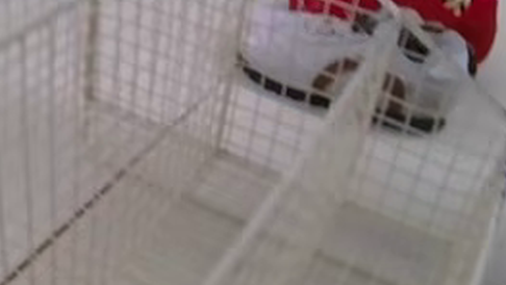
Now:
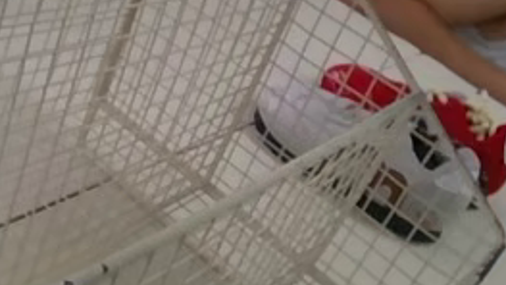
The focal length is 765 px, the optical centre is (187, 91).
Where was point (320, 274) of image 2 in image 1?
[353, 205]
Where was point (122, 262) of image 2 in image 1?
out of view
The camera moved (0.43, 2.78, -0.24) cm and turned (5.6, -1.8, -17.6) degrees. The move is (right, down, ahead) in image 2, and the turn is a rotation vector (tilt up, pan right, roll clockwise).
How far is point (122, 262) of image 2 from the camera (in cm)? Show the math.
Same point in image 1: out of view, so can't triangulate
Depth: about 17.0 cm
